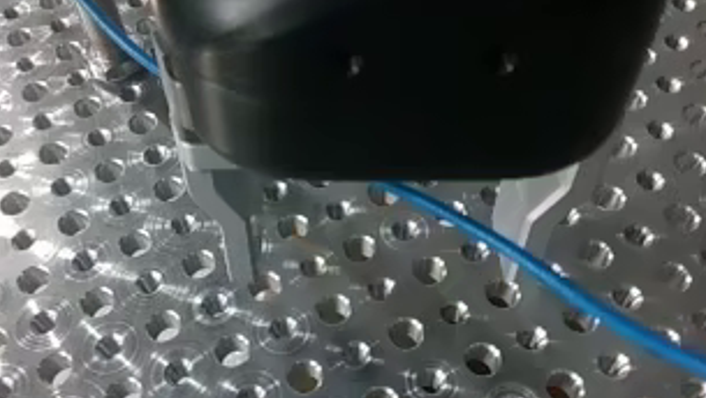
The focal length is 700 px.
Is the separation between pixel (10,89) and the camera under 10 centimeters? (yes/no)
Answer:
No.
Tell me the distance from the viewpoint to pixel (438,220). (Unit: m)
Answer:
0.200 meters.
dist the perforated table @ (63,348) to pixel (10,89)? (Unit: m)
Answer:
0.100 meters.
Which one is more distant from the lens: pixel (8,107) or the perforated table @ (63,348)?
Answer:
Pixel (8,107).
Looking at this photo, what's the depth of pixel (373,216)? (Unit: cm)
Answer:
20.1 centimeters.
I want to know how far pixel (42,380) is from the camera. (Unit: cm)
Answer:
17.4 centimeters.
